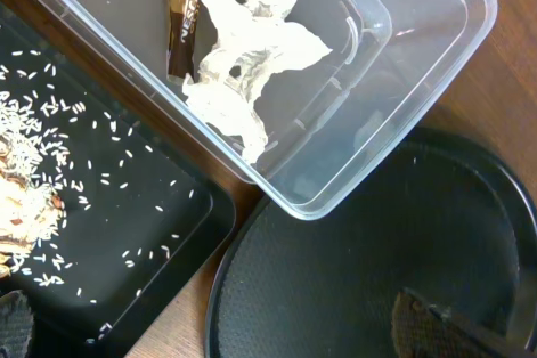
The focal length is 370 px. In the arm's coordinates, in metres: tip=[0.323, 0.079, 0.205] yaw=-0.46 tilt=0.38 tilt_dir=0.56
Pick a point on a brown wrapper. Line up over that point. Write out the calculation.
Brown wrapper: pixel (180, 29)
Spot straight below the gripper: (161, 185)
Gap right in the image: about 0.012 m
Gap up in the image: about 0.113 m
Image right, in the arm's axes = (cos(yaw), sin(yaw)) = (cos(-0.46), sin(-0.46)) = (0.896, -0.444)
Image up, in the arm's axes = (-sin(yaw), cos(yaw)) = (0.444, 0.896)
Move = gap right * image right + gap up * image up = 0.012 * (0.896, -0.444) + 0.113 * (0.444, 0.896) = (0.061, 0.096) m
Goal = tip + move = (0.323, 0.079) + (0.061, 0.096) = (0.384, 0.175) m
Length of the move = sqrt(0.061^2 + 0.096^2) = 0.114 m
Already lined up (within 0.02 m)? 0.114 >= 0.02, so no
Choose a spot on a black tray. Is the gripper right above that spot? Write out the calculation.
Black tray: pixel (433, 230)
Spot straight below the gripper: (161, 185)
Gap right in the image: about 0.269 m
Gap up in the image: about -0.053 m
Image right, in the arm's axes = (cos(yaw), sin(yaw)) = (cos(-0.46), sin(-0.46)) = (0.896, -0.444)
Image up, in the arm's axes = (-sin(yaw), cos(yaw)) = (0.444, 0.896)
Move = gap right * image right + gap up * image up = 0.269 * (0.896, -0.444) + (-0.053) * (0.444, 0.896) = (0.217, -0.167) m
Goal = tip + move = (0.323, 0.079) + (0.217, -0.167) = (0.540, -0.088) m
Length of the move = sqrt(0.217^2 + (-0.167)^2) = 0.274 m
Lined up (within 0.02 m)? 0.274 >= 0.02, so no
